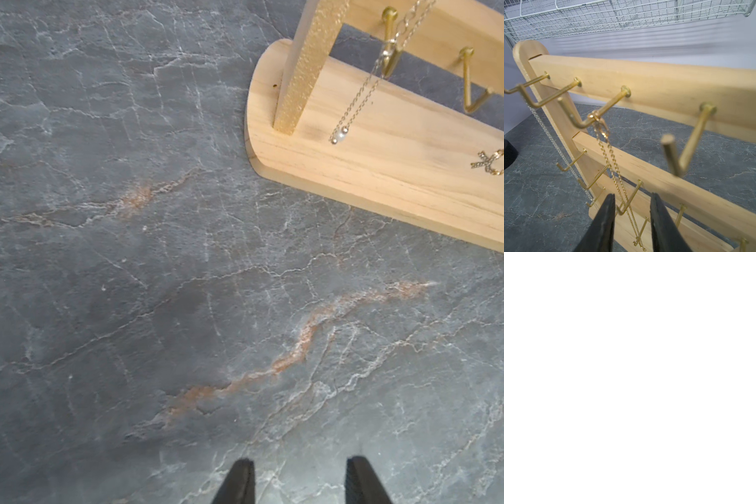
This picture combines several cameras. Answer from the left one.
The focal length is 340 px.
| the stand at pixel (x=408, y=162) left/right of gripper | Right |
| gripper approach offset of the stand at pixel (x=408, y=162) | 17.1 centimetres |
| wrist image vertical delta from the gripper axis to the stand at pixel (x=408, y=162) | Up 5.6 centimetres |
